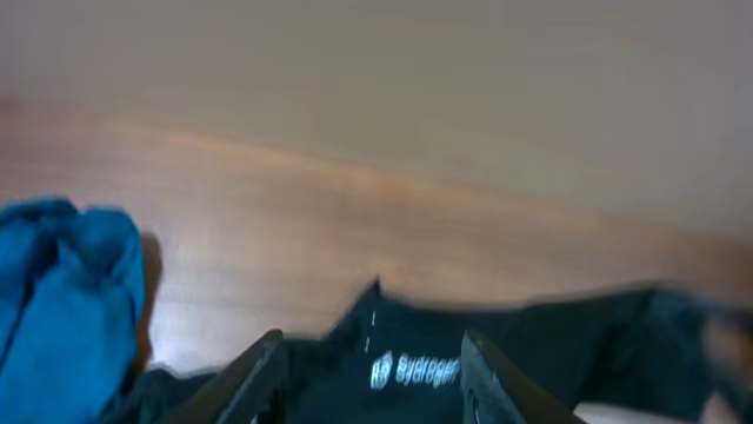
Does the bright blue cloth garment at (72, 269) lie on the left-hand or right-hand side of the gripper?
Left
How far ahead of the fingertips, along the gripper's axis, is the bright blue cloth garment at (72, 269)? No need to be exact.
0.22 m
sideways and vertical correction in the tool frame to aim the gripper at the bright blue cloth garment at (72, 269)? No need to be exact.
Left by 0.29 m and down by 0.13 m
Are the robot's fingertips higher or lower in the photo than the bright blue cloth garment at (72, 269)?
Lower
